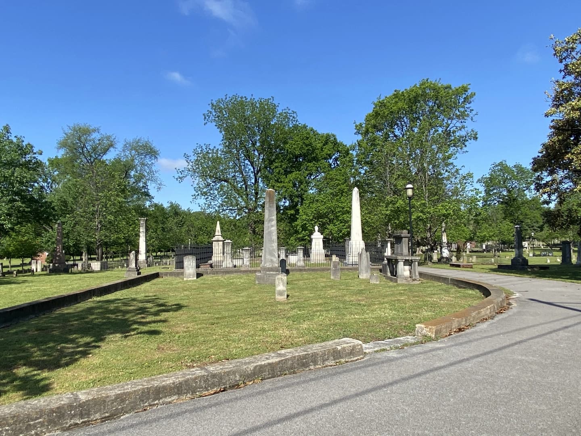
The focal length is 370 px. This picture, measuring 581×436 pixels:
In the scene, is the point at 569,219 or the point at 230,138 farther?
the point at 230,138

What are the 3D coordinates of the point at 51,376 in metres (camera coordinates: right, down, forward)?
(-2.81, 1.86, 4.36)

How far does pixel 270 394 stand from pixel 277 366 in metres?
0.54

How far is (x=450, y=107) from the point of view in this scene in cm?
3644

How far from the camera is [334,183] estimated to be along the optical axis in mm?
39469

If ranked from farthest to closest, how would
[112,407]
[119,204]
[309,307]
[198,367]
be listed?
1. [119,204]
2. [309,307]
3. [198,367]
4. [112,407]

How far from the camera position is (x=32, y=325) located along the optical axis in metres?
7.42

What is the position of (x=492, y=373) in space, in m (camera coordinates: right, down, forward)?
(2.35, 1.81, 4.31)

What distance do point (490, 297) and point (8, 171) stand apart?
27.3 meters

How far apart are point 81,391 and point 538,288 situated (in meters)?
13.8

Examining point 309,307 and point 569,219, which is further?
point 569,219

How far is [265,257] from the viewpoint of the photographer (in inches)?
619

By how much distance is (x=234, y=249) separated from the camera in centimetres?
3312

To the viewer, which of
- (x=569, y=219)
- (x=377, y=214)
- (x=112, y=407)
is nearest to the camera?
(x=112, y=407)

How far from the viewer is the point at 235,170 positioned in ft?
134

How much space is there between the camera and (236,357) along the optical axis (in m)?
4.88

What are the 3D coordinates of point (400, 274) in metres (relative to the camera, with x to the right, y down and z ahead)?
(4.38, 2.27, 14.80)

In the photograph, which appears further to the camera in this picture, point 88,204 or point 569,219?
point 88,204

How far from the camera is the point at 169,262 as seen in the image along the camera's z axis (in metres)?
39.9

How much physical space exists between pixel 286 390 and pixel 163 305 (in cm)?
679

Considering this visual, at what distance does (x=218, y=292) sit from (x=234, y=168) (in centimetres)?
2973

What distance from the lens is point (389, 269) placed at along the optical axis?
1723 centimetres

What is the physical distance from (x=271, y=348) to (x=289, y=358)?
940 millimetres
